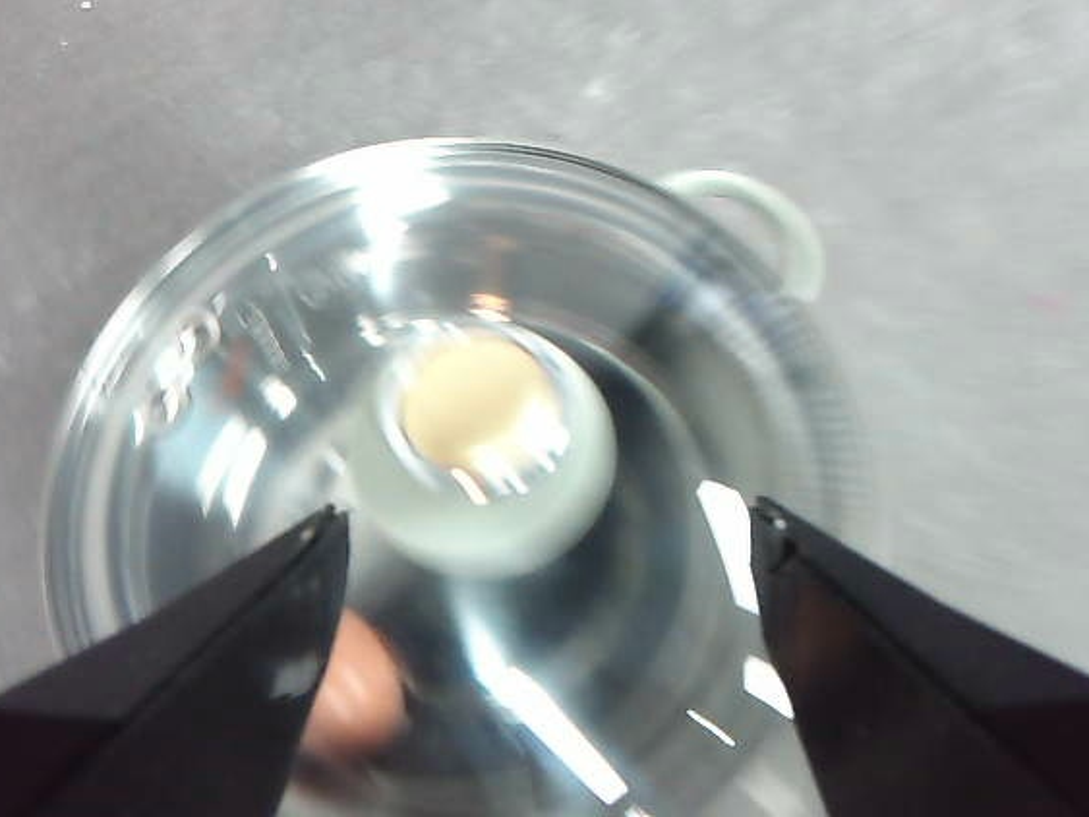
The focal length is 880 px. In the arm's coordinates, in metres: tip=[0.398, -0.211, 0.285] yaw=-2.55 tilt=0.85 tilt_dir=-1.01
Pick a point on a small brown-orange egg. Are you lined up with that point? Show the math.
Small brown-orange egg: pixel (354, 701)
Spot straight below the gripper: (527, 717)
Offset right in the image: about -0.060 m
Offset up in the image: about -0.002 m
Image right, in the arm's axes = (cos(yaw), sin(yaw)) = (cos(-2.55), sin(-2.55)) = (-0.830, -0.558)
Image up, in the arm's axes = (-sin(yaw), cos(yaw)) = (0.558, -0.830)
Move = offset right * image right + offset up * image up = -0.060 * (-0.830, -0.558) + (-0.002) * (0.558, -0.830) = (0.049, 0.035) m
Goal = tip + move = (0.398, -0.211) + (0.049, 0.035) = (0.447, -0.176) m
Length of the move = sqrt(0.049^2 + 0.035^2) = 0.060 m
Lined up (within 0.02 m)? 0.060 >= 0.02, so no
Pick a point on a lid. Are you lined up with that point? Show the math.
Lid: pixel (260, 374)
Spot straight below the gripper: (527, 717)
Offset right in the image: about -0.096 m
Offset up in the image: about 0.101 m
Image right, in the arm's axes = (cos(yaw), sin(yaw)) = (cos(-2.55), sin(-2.55)) = (-0.830, -0.558)
Image up, in the arm's axes = (-sin(yaw), cos(yaw)) = (0.558, -0.830)
Move = offset right * image right + offset up * image up = -0.096 * (-0.830, -0.558) + 0.101 * (0.558, -0.830) = (0.136, -0.030) m
Goal = tip + move = (0.398, -0.211) + (0.136, -0.030) = (0.534, -0.241) m
Length of the move = sqrt(0.136^2 + (-0.030)^2) = 0.139 m
Lined up (within 0.02 m)? 0.139 >= 0.02, so no
